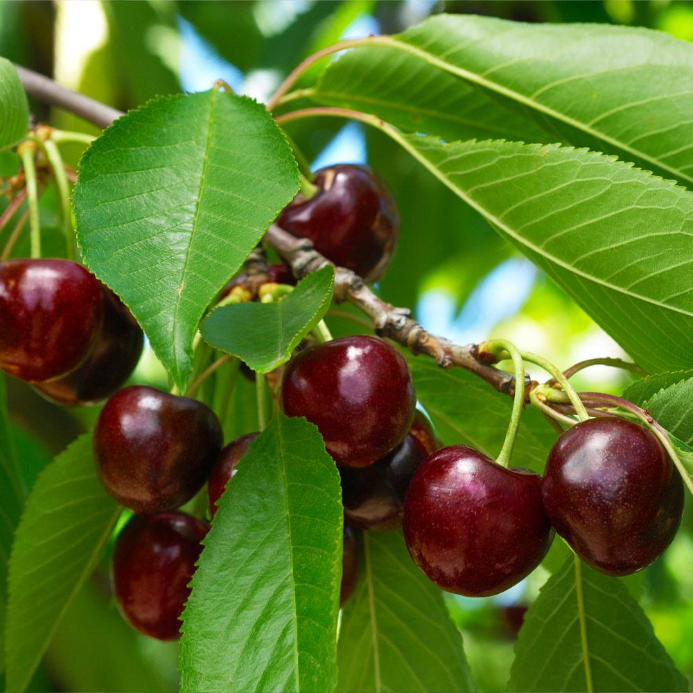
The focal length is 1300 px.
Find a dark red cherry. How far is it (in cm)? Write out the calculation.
Pixel: (613, 493)
Endpoints: (584, 421), (641, 568)
Size in pixels = sqrt((641 - 584)^2 + (568 - 421)^2) = 158 px
True size ≈ 2.6 cm
Depth = focal length * true size / size in pixels = 1300 * 2.6 / 158 = 21.4 cm
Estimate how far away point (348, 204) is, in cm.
31.2
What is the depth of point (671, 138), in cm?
27.2
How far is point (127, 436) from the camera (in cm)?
25.0
